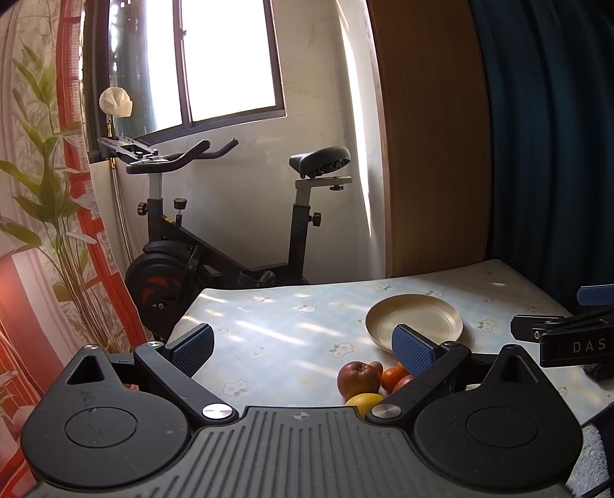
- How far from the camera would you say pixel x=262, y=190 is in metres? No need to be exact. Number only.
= 1.2
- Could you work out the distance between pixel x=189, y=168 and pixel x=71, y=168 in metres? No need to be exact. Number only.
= 0.7
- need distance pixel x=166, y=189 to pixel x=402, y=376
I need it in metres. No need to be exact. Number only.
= 1.3
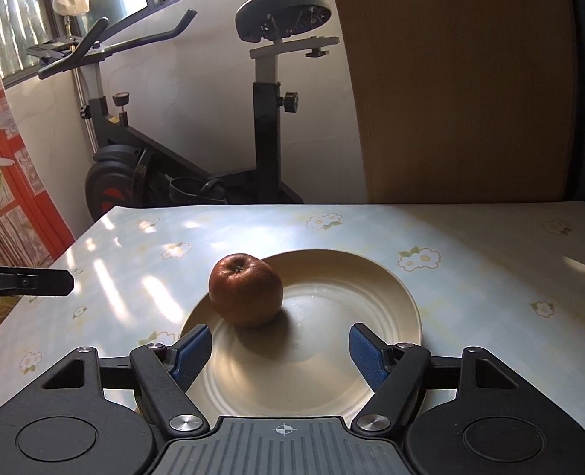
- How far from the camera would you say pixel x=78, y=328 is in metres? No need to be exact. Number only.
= 0.3
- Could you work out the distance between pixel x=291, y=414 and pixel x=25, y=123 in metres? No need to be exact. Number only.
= 1.3
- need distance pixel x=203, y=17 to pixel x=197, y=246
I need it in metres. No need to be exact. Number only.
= 0.9
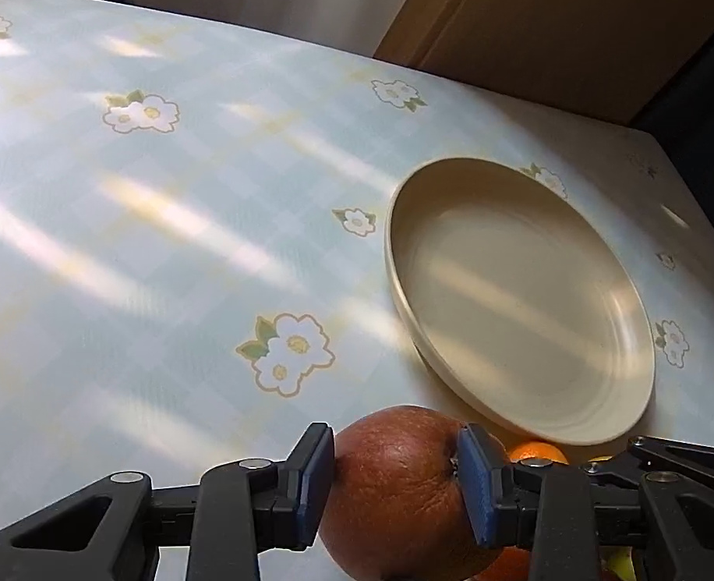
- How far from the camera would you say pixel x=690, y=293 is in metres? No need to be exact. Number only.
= 0.4
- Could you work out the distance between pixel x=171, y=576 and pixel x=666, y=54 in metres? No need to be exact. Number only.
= 0.6
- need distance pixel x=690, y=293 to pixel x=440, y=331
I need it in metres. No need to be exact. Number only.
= 0.3
